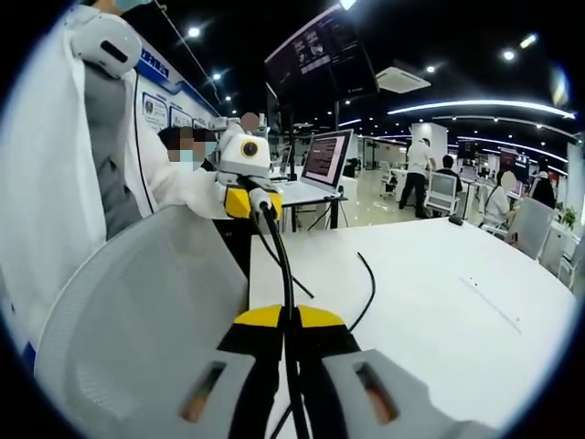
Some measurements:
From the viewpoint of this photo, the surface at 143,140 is 27.8 centimeters away.
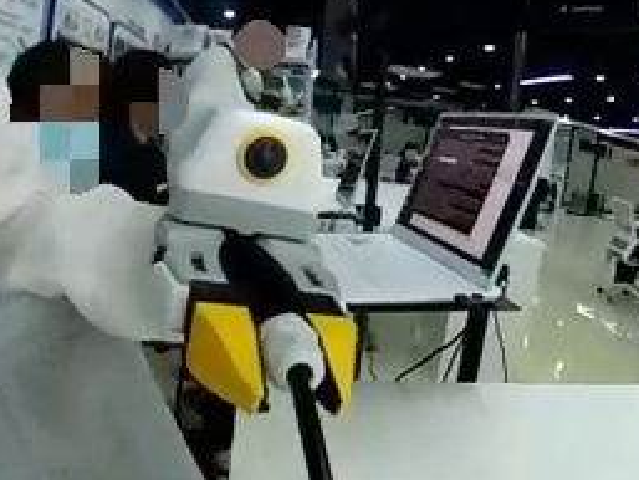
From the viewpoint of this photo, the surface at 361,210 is 157.6 centimeters away.
